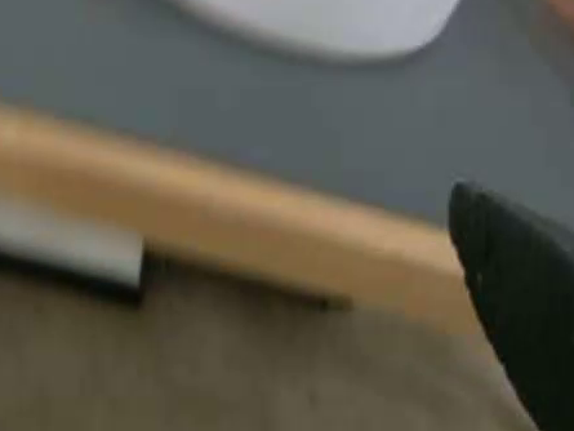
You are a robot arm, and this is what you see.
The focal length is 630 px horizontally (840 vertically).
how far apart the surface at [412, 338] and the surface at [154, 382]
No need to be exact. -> Just about 0.56 m.
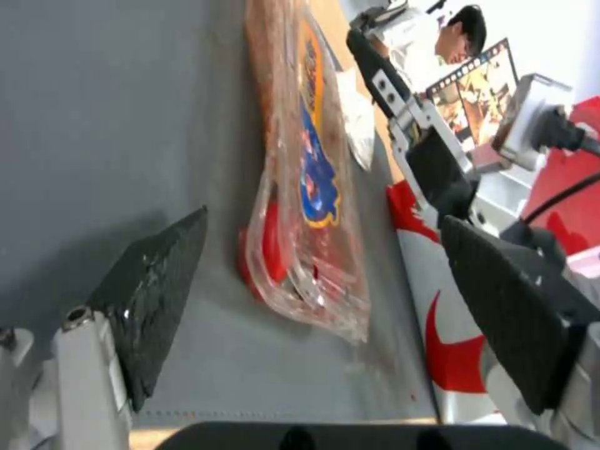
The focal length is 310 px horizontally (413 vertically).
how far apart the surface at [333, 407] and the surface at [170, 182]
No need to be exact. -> Just about 0.15 m.
